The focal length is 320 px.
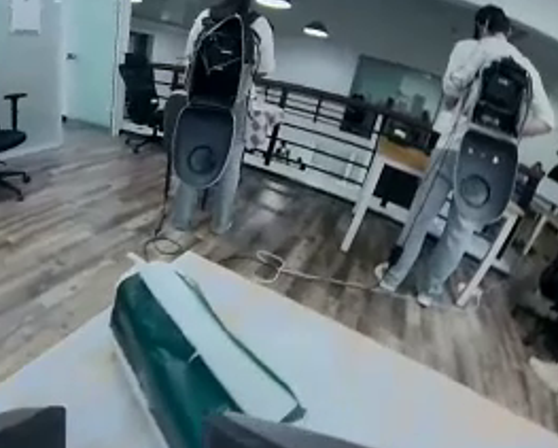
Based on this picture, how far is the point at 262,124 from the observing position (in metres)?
2.571

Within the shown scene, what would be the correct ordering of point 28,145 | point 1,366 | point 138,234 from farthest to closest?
point 28,145 > point 138,234 > point 1,366

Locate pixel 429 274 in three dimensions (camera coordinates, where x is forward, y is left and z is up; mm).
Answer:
(1996, -905, -280)

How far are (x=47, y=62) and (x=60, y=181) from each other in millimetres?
1381

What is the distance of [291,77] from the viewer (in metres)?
4.601

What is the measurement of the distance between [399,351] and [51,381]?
164.0 centimetres

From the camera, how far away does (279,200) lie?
2.869 meters

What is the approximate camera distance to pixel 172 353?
0.596 ft

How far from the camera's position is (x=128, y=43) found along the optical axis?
3324mm

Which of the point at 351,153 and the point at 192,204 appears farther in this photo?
the point at 351,153

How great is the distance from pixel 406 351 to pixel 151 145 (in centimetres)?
325.3

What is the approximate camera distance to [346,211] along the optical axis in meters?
3.119

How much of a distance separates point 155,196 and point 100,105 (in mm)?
2071

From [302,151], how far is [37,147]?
2.835 m

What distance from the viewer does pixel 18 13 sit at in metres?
1.933

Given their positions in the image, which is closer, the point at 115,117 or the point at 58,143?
the point at 58,143

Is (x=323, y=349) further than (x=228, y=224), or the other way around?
(x=228, y=224)

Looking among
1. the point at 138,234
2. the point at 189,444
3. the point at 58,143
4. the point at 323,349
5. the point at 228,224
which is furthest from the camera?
the point at 58,143

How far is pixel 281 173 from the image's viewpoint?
3511mm

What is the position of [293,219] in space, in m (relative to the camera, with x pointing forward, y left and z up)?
(2.590, -0.115, 0.033)

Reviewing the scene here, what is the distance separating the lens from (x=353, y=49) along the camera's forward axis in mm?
4328

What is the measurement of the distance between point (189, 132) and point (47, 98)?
2180 mm

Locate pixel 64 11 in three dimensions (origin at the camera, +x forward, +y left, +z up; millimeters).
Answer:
(2424, 1870, 2212)
